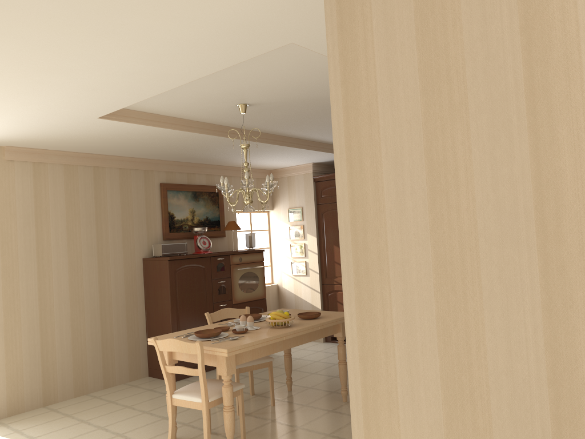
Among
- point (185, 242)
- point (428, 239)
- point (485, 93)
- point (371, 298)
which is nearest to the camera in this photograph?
point (485, 93)

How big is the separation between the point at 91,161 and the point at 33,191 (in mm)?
683

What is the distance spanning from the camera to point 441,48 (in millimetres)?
1610

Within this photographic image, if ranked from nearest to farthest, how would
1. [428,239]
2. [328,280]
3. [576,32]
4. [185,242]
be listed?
[576,32] → [428,239] → [185,242] → [328,280]

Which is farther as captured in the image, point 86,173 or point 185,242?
point 185,242

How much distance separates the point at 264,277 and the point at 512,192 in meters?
5.32

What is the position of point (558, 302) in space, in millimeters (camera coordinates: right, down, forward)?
(735, 230, 1401)

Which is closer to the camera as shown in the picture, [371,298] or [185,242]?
[371,298]

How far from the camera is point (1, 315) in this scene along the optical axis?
15.3ft

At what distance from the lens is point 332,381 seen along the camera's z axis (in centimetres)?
513

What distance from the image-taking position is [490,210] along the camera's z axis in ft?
4.98

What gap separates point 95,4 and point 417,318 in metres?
1.79

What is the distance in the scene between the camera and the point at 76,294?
5.20 m

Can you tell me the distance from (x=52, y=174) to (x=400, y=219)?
14.4 ft

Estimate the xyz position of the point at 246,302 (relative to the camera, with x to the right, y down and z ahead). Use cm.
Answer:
(-58, 104, 637)

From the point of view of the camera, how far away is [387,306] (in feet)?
5.73

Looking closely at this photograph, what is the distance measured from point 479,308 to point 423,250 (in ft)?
0.82

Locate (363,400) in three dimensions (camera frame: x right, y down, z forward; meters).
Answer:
(0.25, 0.65, 1.81)

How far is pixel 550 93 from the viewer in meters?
1.41

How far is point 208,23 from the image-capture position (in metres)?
2.37

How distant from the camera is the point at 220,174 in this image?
681 cm

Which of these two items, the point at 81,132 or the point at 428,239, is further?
the point at 81,132

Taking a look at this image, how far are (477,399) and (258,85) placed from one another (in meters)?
2.76
